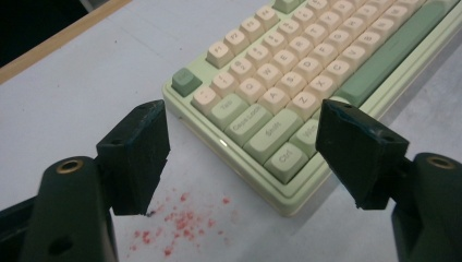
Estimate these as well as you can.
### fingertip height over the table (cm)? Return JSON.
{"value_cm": 7.4}

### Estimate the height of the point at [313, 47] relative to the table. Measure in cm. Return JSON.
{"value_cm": 2.7}

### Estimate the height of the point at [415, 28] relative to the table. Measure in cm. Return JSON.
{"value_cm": 2.9}

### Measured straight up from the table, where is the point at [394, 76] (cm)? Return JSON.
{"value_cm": 2.2}

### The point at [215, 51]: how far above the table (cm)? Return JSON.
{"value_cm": 3.8}

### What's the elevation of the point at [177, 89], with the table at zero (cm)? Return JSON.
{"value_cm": 3.2}

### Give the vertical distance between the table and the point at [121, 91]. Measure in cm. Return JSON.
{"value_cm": 0.0}

